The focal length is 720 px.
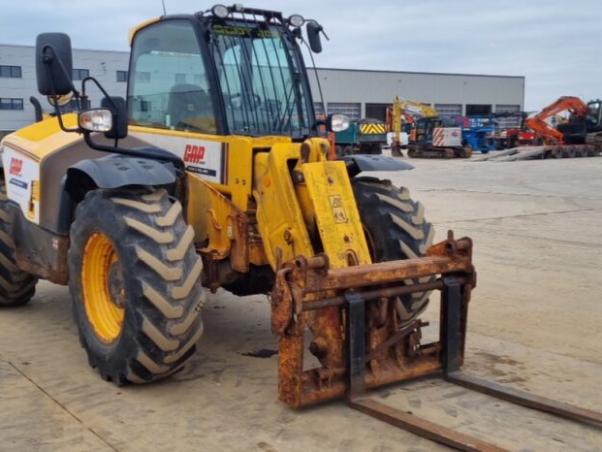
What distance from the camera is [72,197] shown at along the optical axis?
5229 millimetres

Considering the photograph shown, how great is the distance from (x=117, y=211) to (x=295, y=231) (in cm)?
108

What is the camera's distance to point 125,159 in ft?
15.6

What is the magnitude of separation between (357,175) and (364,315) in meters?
1.78

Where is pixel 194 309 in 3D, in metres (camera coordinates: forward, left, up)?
(4.15, 0.62, -0.48)

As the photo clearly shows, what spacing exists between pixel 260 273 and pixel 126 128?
134 centimetres

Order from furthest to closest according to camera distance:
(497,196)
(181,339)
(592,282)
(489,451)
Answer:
1. (497,196)
2. (592,282)
3. (181,339)
4. (489,451)

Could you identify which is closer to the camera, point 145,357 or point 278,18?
point 145,357

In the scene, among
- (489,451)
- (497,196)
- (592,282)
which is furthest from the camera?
(497,196)

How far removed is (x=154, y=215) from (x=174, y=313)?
2.01 feet

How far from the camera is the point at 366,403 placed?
4.07m

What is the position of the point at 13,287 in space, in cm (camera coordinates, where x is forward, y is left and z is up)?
(639, 257, -55)

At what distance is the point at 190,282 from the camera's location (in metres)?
4.12

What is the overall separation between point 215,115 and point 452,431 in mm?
2531

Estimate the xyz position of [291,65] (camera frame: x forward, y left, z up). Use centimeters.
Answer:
(541, 7, 121)

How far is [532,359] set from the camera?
16.9ft

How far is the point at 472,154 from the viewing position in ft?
130

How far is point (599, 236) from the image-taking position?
1084 centimetres

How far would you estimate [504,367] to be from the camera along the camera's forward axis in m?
4.96

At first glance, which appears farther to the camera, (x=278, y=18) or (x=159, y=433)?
(x=278, y=18)

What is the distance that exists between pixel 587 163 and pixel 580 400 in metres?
27.8

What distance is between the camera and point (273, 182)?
4553 mm
